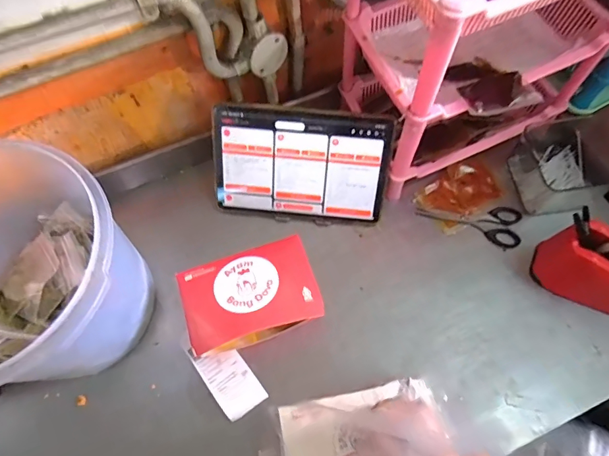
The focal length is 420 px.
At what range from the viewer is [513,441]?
51.6 centimetres

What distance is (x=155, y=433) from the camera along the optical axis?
549 millimetres

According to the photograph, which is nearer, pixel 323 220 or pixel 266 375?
pixel 266 375

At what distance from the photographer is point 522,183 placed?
66.6 centimetres

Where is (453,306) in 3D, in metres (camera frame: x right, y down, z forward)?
(0.215, 0.112, 0.609)

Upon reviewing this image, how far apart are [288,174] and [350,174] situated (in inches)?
3.61

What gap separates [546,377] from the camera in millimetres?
552

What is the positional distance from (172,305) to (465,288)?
0.430 m

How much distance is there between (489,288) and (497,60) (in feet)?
1.086

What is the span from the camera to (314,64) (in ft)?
2.280

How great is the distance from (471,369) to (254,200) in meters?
0.391

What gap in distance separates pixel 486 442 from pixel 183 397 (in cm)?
38.8

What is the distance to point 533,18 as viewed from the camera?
617 mm

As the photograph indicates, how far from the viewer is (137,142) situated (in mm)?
671

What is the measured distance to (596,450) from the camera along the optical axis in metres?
0.329

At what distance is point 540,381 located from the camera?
0.549 metres

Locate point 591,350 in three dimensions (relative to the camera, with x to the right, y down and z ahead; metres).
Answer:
(0.383, 0.163, 0.565)

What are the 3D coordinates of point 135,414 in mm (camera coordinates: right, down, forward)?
(-223, 247, 559)

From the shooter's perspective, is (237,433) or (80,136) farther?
(80,136)

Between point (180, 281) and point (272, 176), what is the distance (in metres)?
0.199
